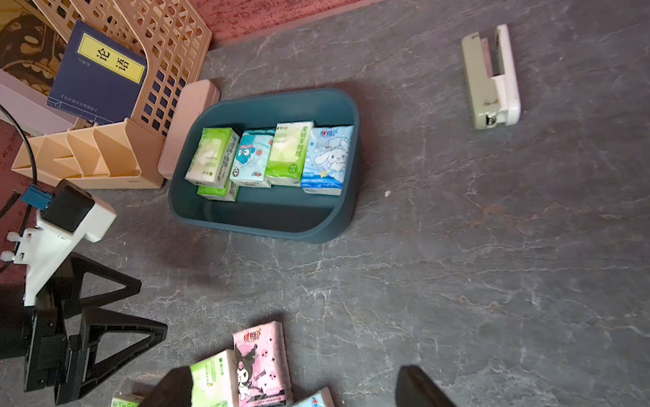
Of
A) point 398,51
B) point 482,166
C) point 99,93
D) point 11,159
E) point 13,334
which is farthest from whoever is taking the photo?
point 11,159

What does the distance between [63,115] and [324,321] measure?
0.542 metres

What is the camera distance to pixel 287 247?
366mm

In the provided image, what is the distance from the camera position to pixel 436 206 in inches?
12.84

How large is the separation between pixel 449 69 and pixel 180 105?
40.8cm

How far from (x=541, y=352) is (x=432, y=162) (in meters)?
0.182

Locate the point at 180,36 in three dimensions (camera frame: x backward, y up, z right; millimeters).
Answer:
(-515, 274, -258)

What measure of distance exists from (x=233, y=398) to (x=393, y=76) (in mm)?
394

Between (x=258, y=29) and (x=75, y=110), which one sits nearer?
(x=75, y=110)

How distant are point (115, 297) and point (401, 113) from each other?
39.1cm

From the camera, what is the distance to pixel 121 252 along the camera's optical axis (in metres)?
0.465

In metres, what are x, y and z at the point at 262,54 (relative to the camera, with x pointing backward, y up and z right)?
(-0.511, 0.234, -0.109)

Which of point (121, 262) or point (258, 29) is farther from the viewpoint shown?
point (258, 29)

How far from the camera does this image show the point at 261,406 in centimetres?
28.4

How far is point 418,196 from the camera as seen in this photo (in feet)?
1.100

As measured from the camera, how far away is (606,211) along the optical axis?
279mm

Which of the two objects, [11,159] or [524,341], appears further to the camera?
[11,159]

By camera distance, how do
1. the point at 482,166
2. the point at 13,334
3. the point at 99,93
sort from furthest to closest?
the point at 99,93, the point at 482,166, the point at 13,334

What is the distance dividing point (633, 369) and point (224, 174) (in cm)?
40.6

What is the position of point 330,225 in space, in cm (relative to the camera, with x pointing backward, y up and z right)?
(-29.2, -2.0, 0.3)

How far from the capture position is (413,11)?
0.427 meters

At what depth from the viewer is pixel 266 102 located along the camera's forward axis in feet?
1.244

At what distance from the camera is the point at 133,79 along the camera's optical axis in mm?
483
